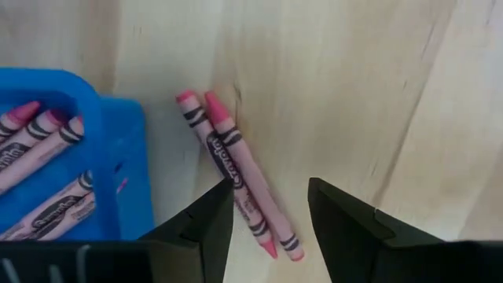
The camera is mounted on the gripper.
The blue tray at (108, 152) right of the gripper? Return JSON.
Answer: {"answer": false}
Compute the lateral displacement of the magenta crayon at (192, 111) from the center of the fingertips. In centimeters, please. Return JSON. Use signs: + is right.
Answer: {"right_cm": -4}
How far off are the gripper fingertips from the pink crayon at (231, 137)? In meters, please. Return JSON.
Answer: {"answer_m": 0.03}
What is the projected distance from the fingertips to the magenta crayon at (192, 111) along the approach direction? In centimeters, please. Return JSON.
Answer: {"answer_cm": 1}
